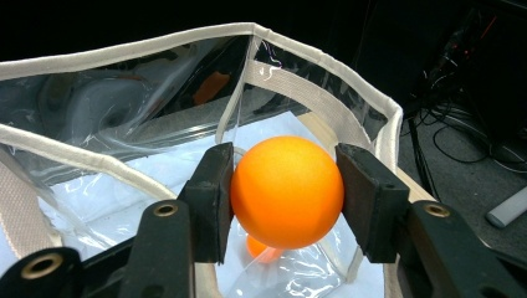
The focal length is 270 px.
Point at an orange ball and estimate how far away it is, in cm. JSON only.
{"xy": [286, 183], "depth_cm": 8.6}
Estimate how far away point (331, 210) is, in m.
0.088
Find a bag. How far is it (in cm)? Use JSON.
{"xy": [117, 112], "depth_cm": 22.7}
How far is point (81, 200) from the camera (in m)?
0.319
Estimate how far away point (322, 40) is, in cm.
127.9
